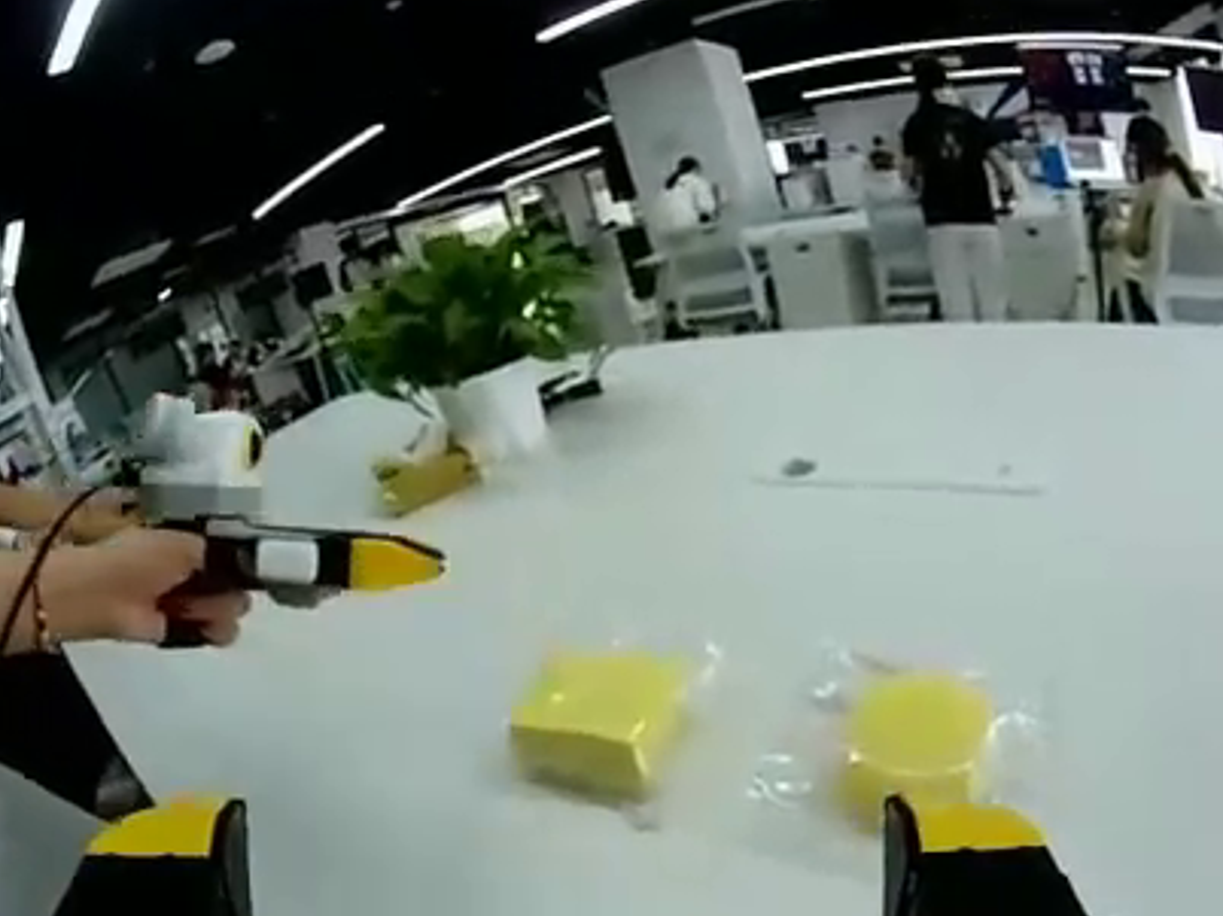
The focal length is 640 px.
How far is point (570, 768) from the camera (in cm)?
35.4
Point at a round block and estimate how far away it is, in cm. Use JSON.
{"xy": [920, 728], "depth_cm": 26.3}
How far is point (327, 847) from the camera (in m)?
0.35
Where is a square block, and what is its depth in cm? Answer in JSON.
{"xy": [600, 716], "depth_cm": 34.3}
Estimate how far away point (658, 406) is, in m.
0.93
